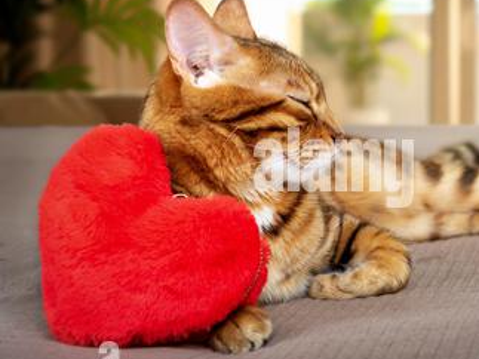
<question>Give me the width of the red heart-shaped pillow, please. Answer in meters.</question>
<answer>0.20 m</answer>
